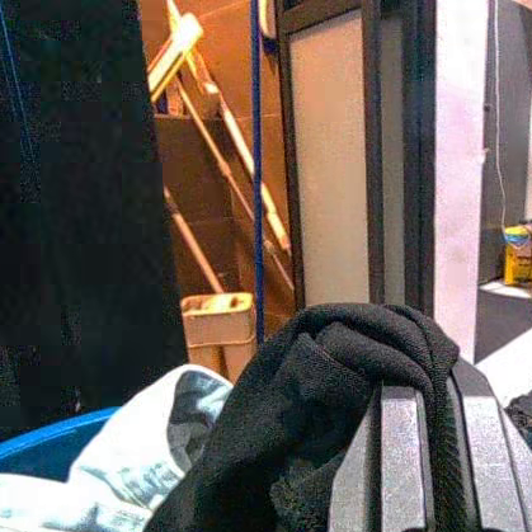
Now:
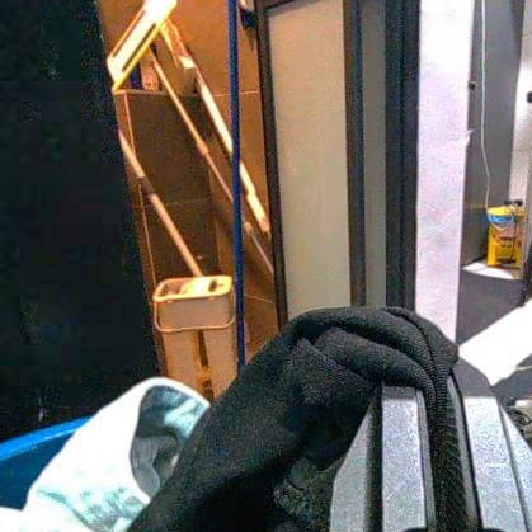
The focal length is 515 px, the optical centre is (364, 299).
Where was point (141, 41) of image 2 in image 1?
[168, 68]
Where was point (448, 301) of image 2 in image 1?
[467, 317]
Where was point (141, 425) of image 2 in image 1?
[176, 410]
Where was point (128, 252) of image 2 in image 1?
[162, 250]
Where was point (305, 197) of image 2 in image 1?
[325, 213]
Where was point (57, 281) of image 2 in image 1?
[96, 276]
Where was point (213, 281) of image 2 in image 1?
[234, 297]
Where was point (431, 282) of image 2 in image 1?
[449, 297]
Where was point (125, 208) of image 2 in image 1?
[159, 209]
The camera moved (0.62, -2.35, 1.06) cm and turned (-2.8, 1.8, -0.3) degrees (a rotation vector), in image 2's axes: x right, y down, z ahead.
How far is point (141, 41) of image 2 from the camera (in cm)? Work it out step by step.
In image 1: (168, 68)
Lens distortion: small
With the camera's turn undone = (168, 68) rotated by (2.8, -1.8, 0.3) degrees = (146, 33)
Parallax in y = 33 - 41 = -8 px, too small to triangulate
Depth ~ 132.5 cm
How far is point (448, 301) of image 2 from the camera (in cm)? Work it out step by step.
In image 1: (467, 317)
Lens distortion: small
With the camera's turn undone = (467, 317) rotated by (2.8, -1.8, 0.3) degrees = (450, 292)
Parallax in y = 292 - 301 = -9 px, too small to triangulate
Depth ~ 127.4 cm
